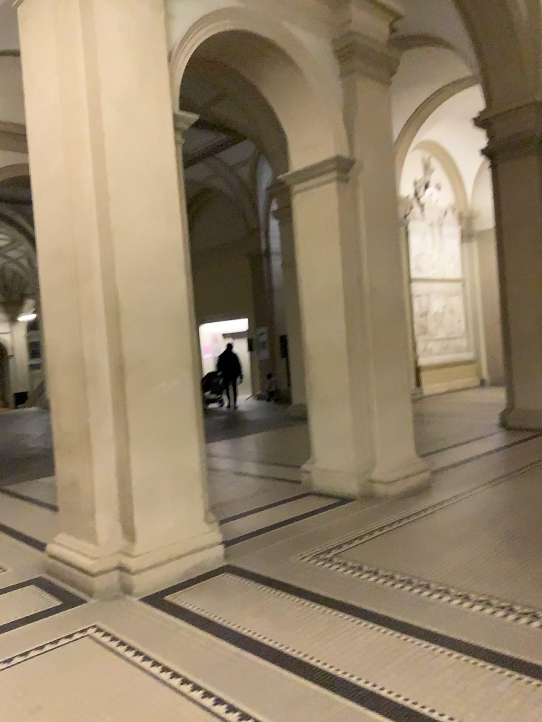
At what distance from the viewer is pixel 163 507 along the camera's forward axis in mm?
3865

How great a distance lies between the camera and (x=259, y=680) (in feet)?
8.41

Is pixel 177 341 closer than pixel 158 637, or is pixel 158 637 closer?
pixel 158 637

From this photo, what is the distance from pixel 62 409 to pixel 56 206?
132 centimetres

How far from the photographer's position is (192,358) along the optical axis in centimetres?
408

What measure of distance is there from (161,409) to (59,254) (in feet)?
3.90

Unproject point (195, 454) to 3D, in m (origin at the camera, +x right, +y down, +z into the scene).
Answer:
(-0.51, 0.68, 4.05)

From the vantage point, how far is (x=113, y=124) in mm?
3760

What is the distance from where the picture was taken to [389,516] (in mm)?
4691

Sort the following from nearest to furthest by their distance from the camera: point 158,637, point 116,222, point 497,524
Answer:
point 158,637 < point 116,222 < point 497,524

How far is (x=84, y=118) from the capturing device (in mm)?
3779

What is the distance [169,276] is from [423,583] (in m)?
2.45

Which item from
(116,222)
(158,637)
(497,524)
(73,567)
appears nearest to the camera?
(158,637)

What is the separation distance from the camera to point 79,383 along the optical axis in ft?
12.9

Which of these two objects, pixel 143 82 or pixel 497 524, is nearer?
pixel 143 82

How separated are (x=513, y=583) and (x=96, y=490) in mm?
2587

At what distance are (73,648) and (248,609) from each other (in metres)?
0.90

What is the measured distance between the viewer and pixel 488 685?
7.87 ft

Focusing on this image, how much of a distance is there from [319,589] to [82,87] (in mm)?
3373

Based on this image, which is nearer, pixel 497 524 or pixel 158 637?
pixel 158 637

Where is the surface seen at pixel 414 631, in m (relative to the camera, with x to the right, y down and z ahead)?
(0.69, 1.33, 2.86)

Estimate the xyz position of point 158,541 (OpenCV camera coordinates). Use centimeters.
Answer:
(-71, 120, 383)

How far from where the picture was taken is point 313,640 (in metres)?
2.85
